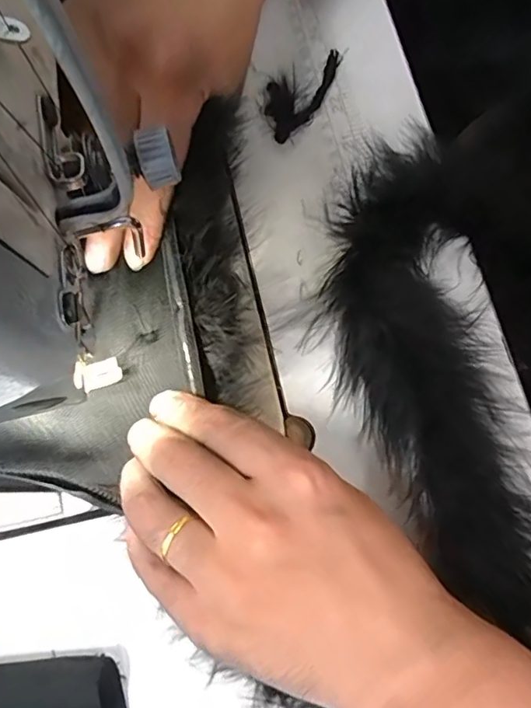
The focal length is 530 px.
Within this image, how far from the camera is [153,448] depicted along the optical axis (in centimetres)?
22.2

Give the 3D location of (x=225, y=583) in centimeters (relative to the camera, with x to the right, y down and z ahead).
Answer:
(-1.4, 7.9, 18.2)

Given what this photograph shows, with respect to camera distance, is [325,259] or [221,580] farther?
[325,259]

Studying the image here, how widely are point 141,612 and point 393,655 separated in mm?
121

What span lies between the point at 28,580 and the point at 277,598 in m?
0.14

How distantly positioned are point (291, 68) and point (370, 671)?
30.5cm

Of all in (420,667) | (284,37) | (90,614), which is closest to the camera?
(420,667)

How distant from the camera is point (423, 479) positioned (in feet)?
0.76

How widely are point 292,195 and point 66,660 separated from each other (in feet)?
0.84

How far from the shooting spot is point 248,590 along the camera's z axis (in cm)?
18.0

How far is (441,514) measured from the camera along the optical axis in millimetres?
227

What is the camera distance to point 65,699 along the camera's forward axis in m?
0.23

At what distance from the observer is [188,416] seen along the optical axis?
0.753 ft

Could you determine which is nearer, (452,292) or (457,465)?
(457,465)

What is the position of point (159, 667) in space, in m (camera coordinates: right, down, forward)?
(-0.048, 0.143, 0.241)

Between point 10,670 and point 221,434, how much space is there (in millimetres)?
146

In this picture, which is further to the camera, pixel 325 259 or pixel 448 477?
pixel 325 259

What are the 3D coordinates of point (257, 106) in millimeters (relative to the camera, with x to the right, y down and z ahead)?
(-5, -145, 308)

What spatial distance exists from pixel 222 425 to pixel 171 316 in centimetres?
7.7

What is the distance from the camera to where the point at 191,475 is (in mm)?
202

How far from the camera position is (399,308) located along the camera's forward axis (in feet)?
0.81

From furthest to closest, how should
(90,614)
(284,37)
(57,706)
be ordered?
1. (284,37)
2. (90,614)
3. (57,706)

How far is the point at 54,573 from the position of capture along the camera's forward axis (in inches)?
10.03
